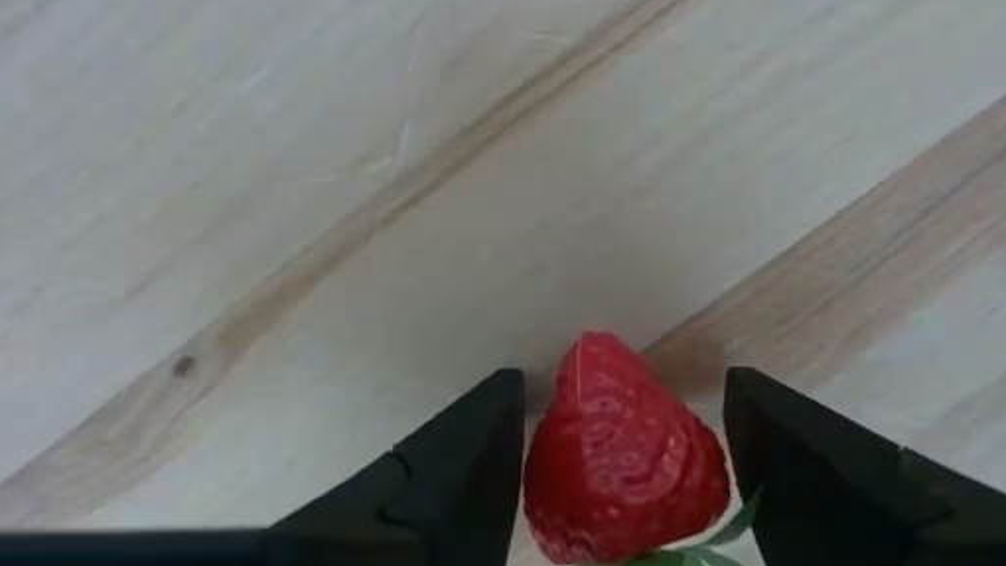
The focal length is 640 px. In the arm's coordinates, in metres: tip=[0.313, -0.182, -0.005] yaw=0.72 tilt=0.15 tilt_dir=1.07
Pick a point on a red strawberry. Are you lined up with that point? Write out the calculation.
Red strawberry: at (626, 482)
Where the gripper would land: (630, 400)
Error right in the image ≈ -0.006 m
Error up in the image ≈ -0.002 m
Image right, in the arm's axes = (cos(yaw), sin(yaw)) = (cos(0.72), sin(0.72)) = (0.752, 0.659)
Image up, in the arm's axes = (-sin(yaw), cos(yaw)) = (-0.659, 0.752)
Move = error right × image right + error up × image up = -0.006 × (0.752, 0.659) + (-0.002) × (-0.659, 0.752) = (-0.003, -0.005) m
Target = tip + move = (0.313, -0.182) + (-0.003, -0.005) = (0.310, -0.187) m
Distance to move = √((-0.003)² + (-0.005)²) = 0.006 m
Lined up (within 0.02 m)? 0.006 < 0.02, so yes
